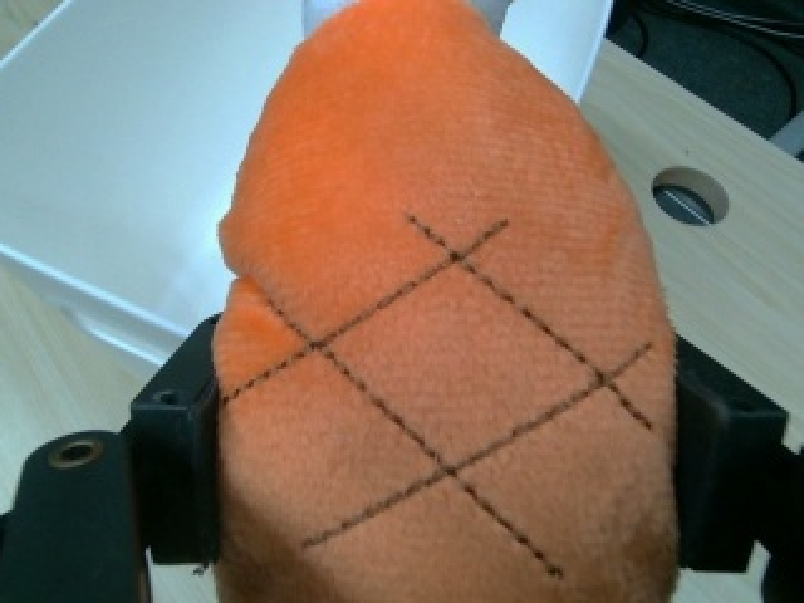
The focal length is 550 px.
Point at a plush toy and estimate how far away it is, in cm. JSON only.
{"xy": [445, 327], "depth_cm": 6.7}
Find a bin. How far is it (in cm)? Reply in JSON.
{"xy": [111, 152], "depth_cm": 24.9}
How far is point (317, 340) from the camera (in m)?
0.07
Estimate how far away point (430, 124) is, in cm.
7.1
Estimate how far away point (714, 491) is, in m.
0.07
